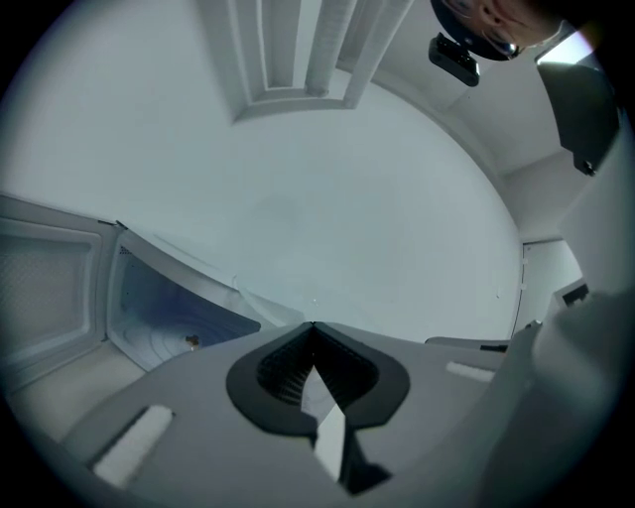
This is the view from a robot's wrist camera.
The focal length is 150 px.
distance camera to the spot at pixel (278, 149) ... 57.0 centimeters.
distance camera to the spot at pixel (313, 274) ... 55.2 centimeters.
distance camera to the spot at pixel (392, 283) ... 61.5 centimeters.
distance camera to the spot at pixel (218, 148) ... 52.1 centimeters.
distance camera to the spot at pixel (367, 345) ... 7.2 centimeters.
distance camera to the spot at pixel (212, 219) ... 49.6 centimeters.
